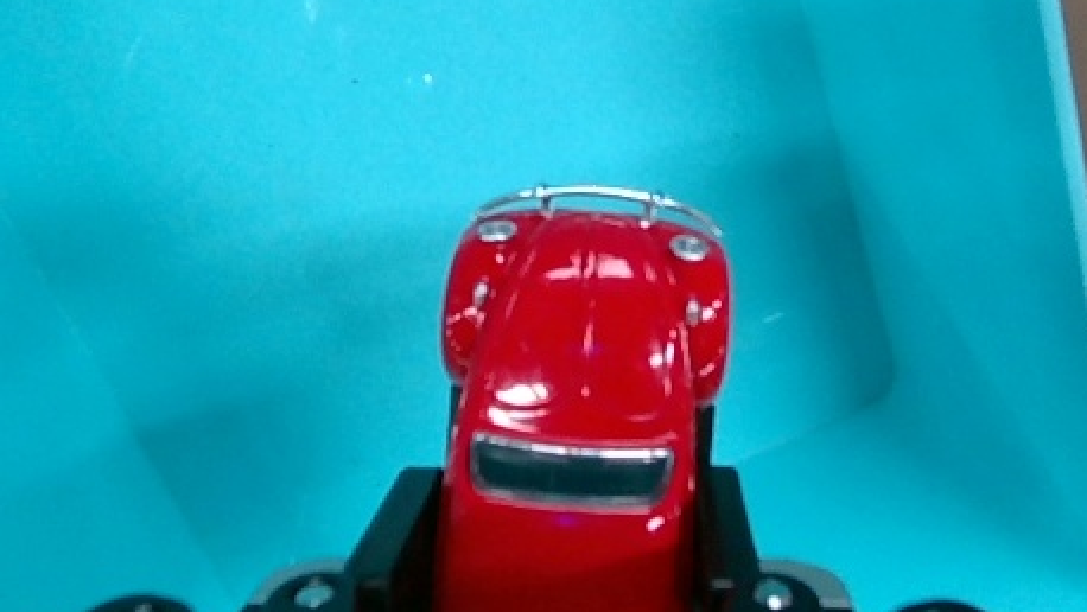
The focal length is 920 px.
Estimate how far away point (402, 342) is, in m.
0.268
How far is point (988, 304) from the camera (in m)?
0.236
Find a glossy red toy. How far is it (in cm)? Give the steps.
Pixel: (587, 314)
Edges: (446, 465), (695, 480)
Apparent size = sqrt((695 - 446)**2 + (480 - 465)**2) = 249 px
Actual size ~ 3.5 cm
Depth = focal length * actual size / apparent size = 920 * 3.5 / 249 = 12.9 cm
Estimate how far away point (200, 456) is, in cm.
25.9
